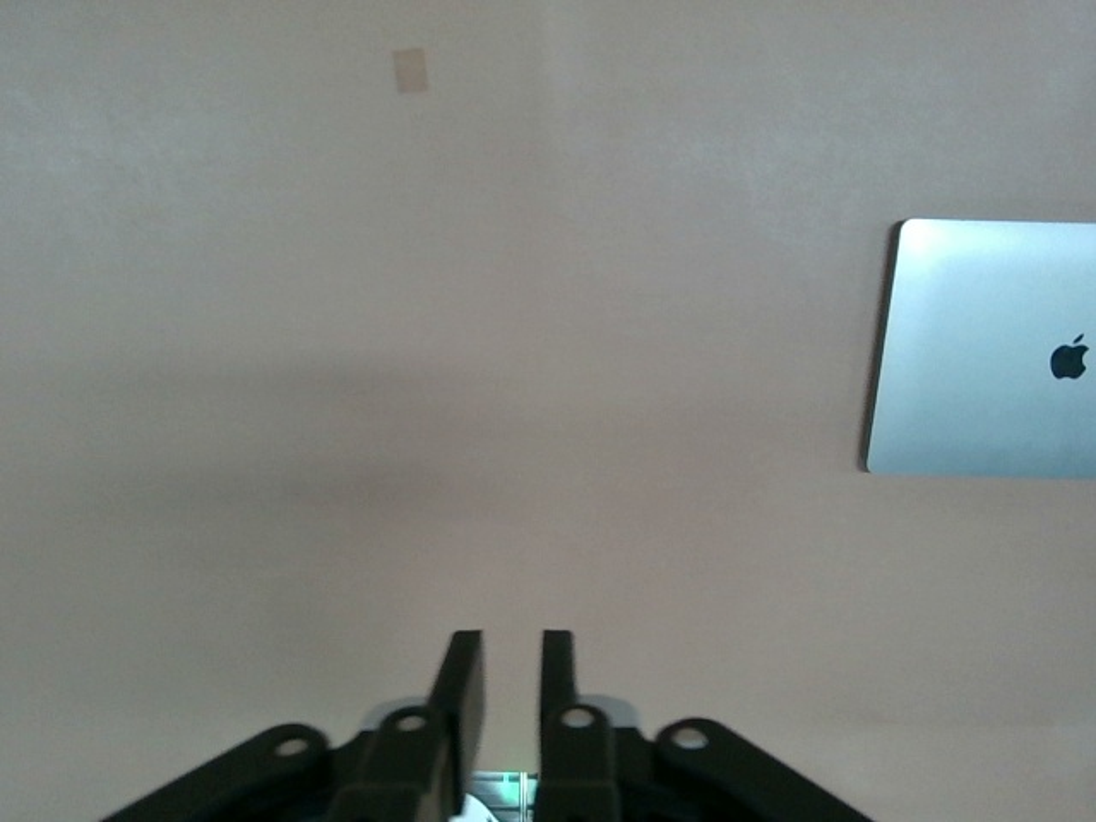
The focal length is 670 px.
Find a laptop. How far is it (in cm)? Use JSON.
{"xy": [983, 372], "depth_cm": 54.4}
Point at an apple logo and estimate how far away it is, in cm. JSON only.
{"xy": [1067, 360], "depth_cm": 54.1}
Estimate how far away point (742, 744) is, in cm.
10.9
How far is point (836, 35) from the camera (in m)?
0.488
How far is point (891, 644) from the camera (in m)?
0.617
